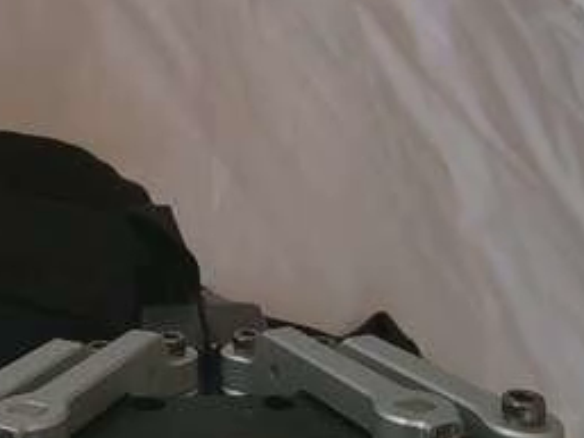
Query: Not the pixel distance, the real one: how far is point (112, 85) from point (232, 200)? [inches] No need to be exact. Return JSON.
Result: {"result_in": 3}
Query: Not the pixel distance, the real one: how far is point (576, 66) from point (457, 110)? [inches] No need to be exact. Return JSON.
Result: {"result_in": 12}
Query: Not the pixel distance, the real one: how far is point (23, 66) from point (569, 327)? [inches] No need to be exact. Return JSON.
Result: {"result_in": 16}
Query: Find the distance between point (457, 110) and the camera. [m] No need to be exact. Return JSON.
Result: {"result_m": 0.66}
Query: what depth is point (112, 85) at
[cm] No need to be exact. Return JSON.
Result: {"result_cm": 38}
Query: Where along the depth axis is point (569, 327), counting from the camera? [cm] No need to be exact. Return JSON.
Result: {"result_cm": 62}
